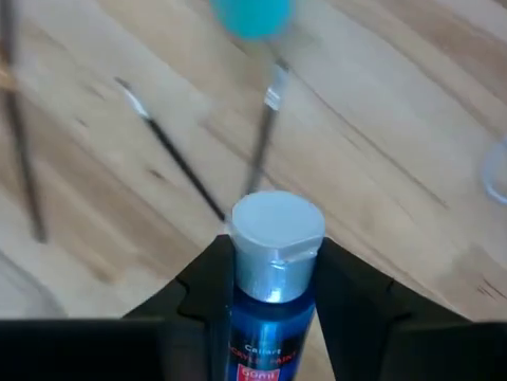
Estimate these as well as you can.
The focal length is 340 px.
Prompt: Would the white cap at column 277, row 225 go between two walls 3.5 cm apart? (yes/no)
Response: Yes.

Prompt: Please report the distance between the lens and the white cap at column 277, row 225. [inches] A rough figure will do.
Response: The white cap at column 277, row 225 sits about 4 in away.

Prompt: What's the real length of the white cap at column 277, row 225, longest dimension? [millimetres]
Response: 33 mm or so.

